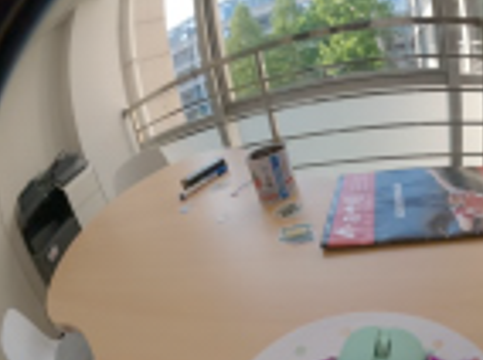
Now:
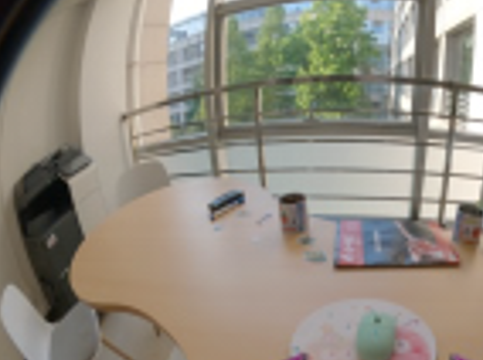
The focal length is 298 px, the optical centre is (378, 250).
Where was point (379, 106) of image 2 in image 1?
[401, 54]
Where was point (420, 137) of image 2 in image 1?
[451, 83]
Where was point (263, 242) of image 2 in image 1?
[231, 221]
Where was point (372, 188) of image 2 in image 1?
[404, 146]
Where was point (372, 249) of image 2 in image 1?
[391, 214]
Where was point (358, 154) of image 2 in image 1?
[383, 109]
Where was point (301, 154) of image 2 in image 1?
[318, 117]
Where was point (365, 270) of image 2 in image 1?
[378, 250]
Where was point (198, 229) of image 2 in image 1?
[166, 214]
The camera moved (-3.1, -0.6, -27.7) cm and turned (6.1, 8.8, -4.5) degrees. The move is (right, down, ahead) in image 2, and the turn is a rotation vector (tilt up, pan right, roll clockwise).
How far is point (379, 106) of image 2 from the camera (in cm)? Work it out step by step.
In image 1: (401, 54)
Lens distortion: too large to triangulate
Depth ≈ 182.3 cm
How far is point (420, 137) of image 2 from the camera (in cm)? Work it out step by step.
In image 1: (451, 83)
Lens distortion: too large to triangulate
Depth ≈ 191.9 cm
